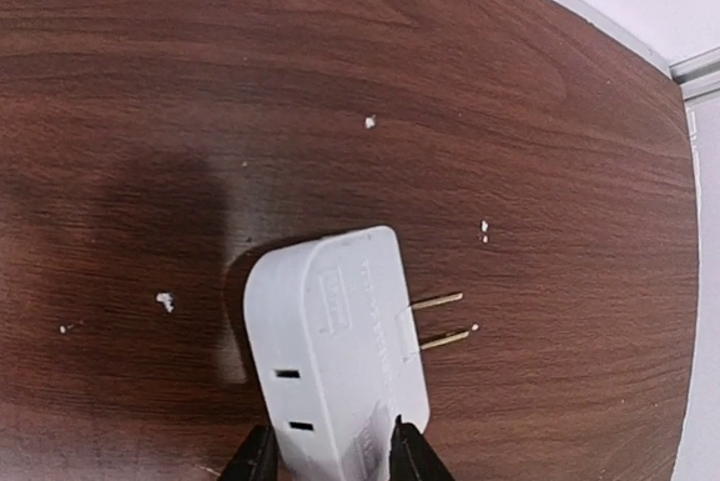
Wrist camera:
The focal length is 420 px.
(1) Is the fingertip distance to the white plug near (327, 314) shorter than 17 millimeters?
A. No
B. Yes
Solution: A. No
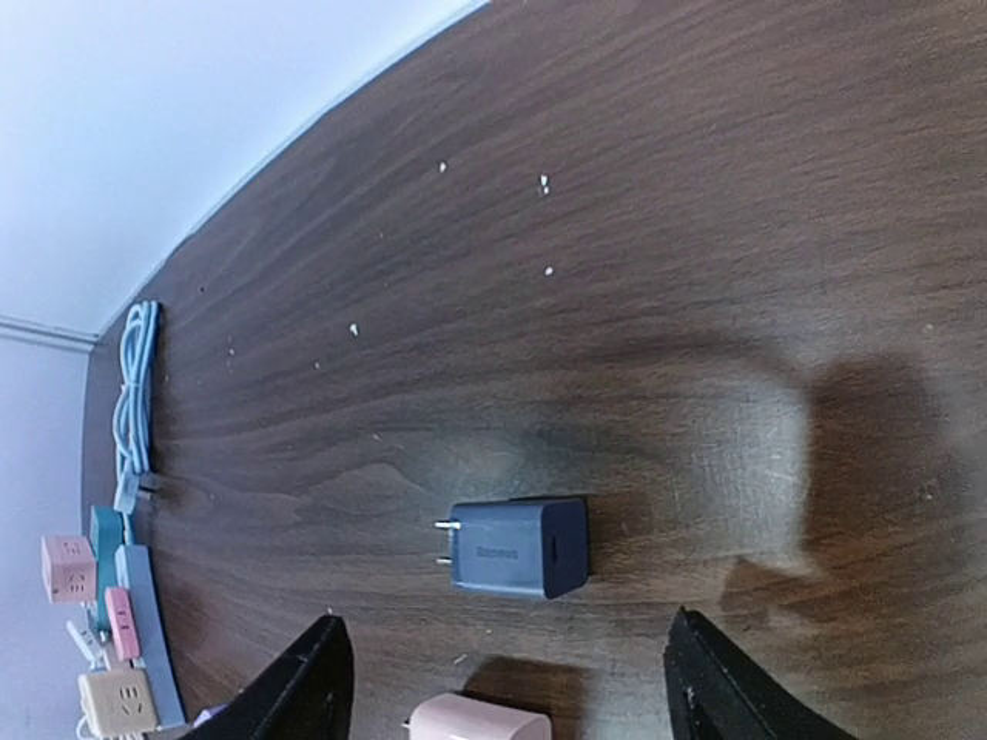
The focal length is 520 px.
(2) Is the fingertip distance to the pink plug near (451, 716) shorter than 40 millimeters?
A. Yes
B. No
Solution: B. No
